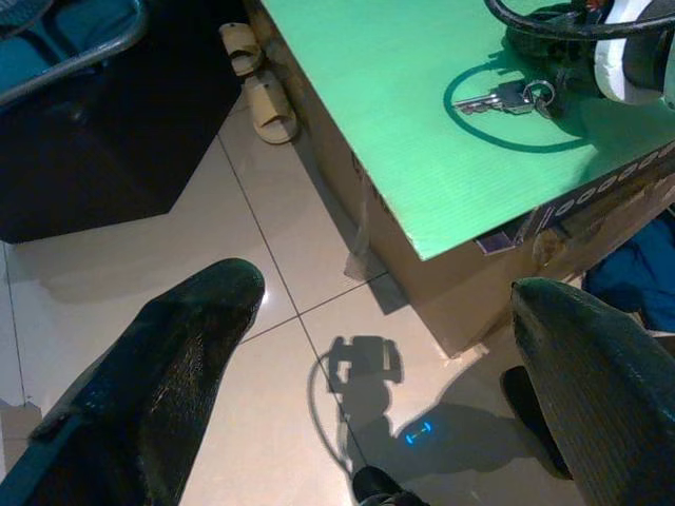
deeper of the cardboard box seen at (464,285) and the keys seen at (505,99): The cardboard box.
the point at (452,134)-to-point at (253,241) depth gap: 61.0 cm.
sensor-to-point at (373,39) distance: 32.2 cm.
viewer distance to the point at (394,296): 82.5 cm.
